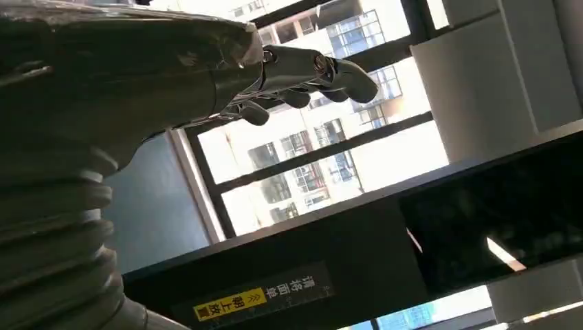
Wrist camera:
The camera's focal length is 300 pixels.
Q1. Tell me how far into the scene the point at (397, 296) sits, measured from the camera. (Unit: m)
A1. 0.357 m

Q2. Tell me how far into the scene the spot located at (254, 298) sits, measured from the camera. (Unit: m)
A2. 0.369 m

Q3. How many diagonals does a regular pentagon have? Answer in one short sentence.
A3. A regular pentagon has five diagonals.

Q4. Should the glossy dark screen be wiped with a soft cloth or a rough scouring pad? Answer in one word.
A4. Cloth

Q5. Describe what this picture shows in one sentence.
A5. A robotic hand and a ribbed tube-like part are seen in a tilted indoor view, with a dark panel carrying a printed label and a screen, and windows looking out on buildings.

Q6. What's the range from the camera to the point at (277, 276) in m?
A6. 0.363 m

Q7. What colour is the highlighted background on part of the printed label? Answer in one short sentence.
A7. The highlighted part of the label is yellow.

